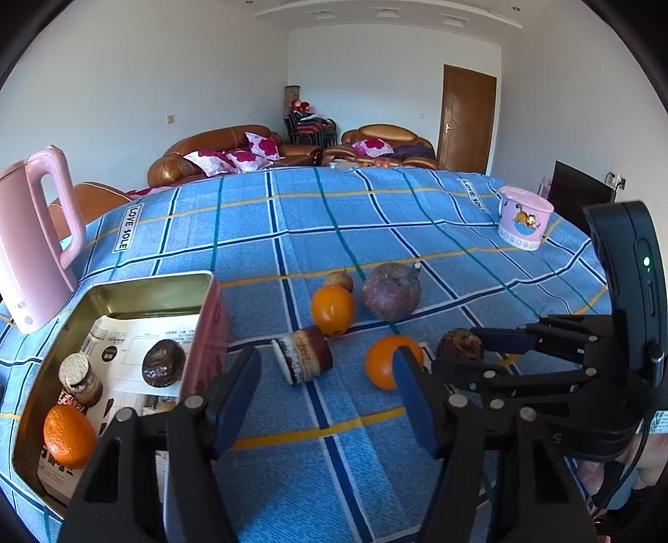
Looking at this photo, what's the depth of the dark round fruit located at (164, 364) (millimeters)? No need to be exact. 137 mm.
Camera-to-pixel (370, 183) range (millimeters)? No need to be exact. 387 mm.
Find a pink tin and give the pixel. (211, 334)
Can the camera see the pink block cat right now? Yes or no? No.
